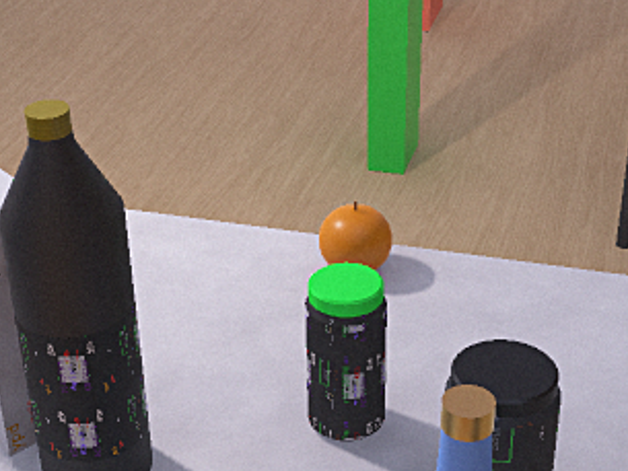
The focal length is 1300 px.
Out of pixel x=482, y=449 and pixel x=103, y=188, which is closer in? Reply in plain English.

It's pixel x=482, y=449.

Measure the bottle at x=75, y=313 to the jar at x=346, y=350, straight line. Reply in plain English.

About 215 millimetres, straight-line.

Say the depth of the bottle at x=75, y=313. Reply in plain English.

905 millimetres or so.

